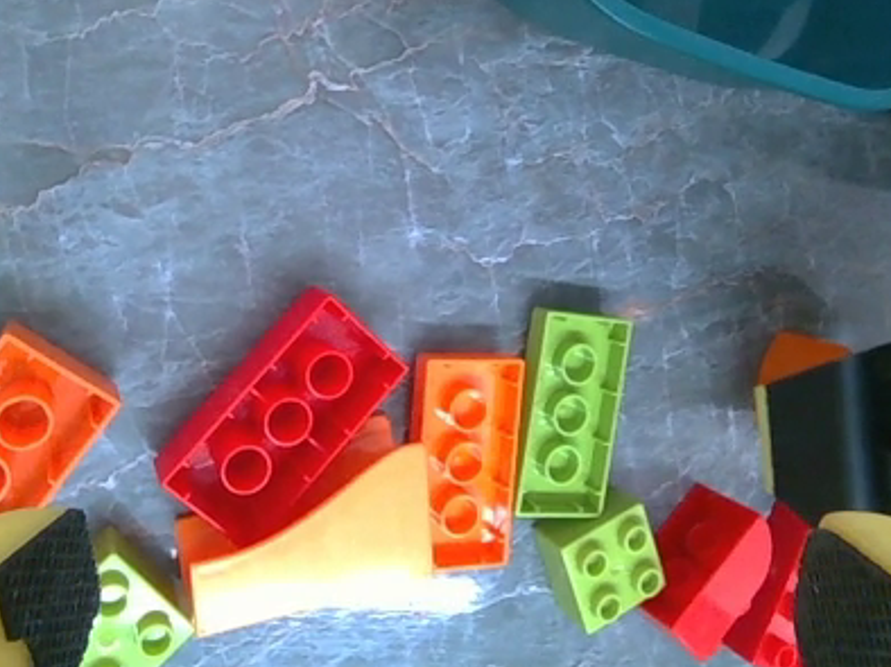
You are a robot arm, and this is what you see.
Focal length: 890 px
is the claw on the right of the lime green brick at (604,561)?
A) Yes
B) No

B)

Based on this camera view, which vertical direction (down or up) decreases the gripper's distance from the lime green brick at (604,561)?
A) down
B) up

A)

